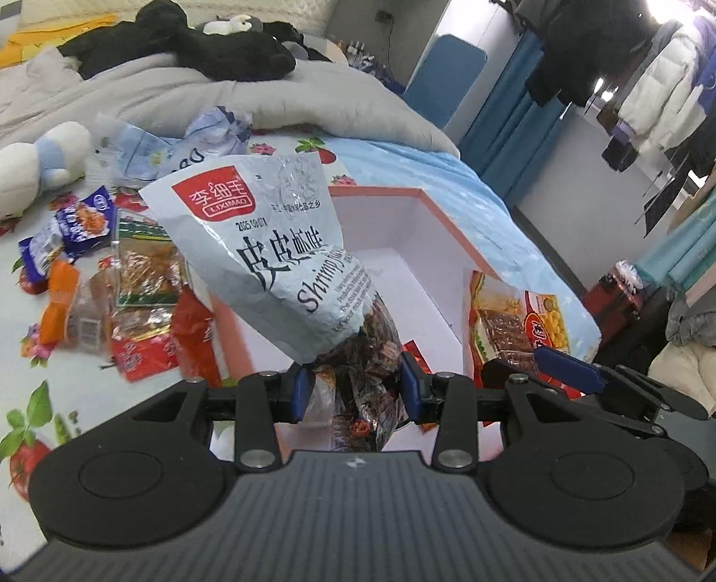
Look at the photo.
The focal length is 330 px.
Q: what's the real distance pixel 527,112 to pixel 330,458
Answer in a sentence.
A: Measured in 3D, the distance from pixel 527,112 to pixel 330,458 is 237.0 cm.
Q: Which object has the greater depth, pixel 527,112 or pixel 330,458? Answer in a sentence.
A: Comparing pixel 527,112 with pixel 330,458, the object at greater depth is pixel 527,112.
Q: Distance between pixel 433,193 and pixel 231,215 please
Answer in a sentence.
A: The 3D distance between pixel 433,193 and pixel 231,215 comes to 69.4 cm.
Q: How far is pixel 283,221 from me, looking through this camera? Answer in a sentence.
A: The z-distance from the camera to pixel 283,221 is 11.5 cm.
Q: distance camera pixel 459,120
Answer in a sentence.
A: As far as I can tell, pixel 459,120 is 209.9 cm from the camera.
